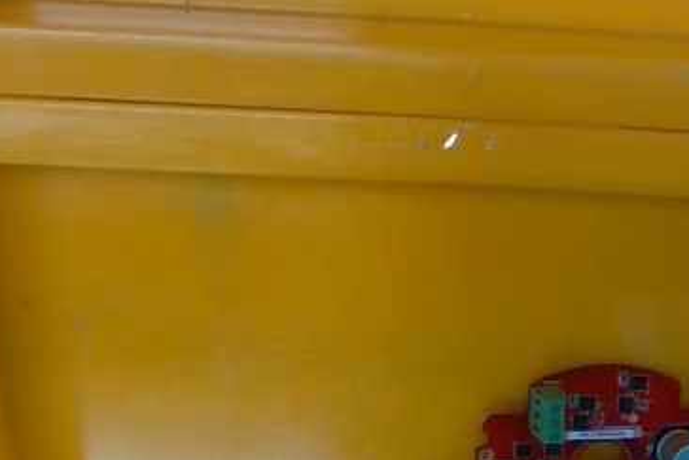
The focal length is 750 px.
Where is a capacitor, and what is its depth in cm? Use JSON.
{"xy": [682, 455], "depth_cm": 25.0}
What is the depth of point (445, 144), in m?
0.170
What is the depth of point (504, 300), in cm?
25.1
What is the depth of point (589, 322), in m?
0.254
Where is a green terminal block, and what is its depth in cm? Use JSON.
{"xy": [547, 409], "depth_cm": 25.3}
